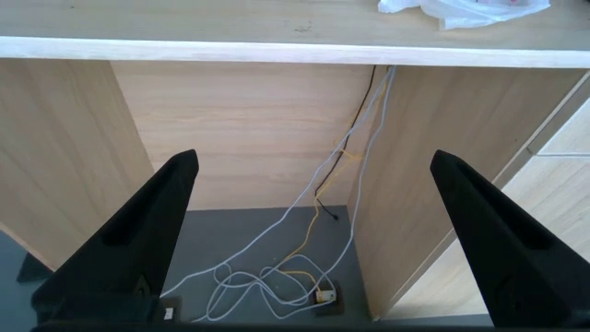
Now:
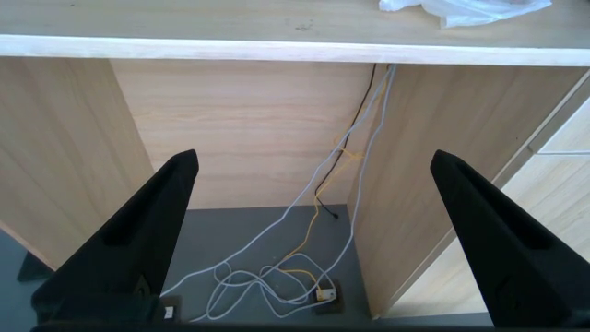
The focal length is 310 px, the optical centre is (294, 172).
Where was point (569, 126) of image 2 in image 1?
[568, 128]
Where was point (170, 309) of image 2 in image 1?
[169, 310]
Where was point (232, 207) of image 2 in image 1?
[232, 208]
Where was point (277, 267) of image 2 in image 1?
[277, 269]
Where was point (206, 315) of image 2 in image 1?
[206, 317]
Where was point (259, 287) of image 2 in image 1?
[259, 288]
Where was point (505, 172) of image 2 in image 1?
[505, 173]
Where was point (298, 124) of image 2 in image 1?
[298, 126]
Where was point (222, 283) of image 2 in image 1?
[222, 284]
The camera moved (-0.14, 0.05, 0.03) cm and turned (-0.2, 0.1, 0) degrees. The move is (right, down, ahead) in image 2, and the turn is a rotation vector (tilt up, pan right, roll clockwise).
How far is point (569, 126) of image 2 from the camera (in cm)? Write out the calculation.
In image 1: (568, 128)
Lens distortion: small
Without the rotation = (568, 128) rotated by (0.2, -0.1, 0) degrees = (567, 127)
Parallax in x = 567 - 569 = -2 px, too small to triangulate
Estimated depth ≈ 41.1 cm
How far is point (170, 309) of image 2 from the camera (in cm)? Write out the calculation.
In image 1: (169, 310)
Lens distortion: small
Without the rotation = (169, 310) rotated by (0.2, -0.1, 0) degrees = (169, 309)
Parallax in x = 169 - 170 = -1 px, too small to triangulate
Estimated depth ≈ 108.6 cm
